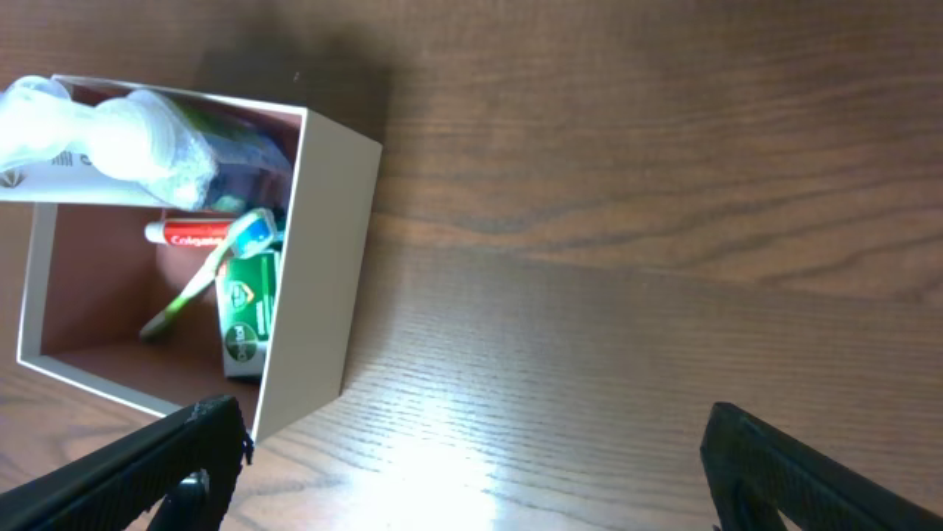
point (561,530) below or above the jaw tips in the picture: Below.
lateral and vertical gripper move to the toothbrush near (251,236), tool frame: Left 14 cm, then down 4 cm.
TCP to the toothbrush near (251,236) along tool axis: 22 cm.
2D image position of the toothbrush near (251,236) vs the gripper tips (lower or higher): Higher.
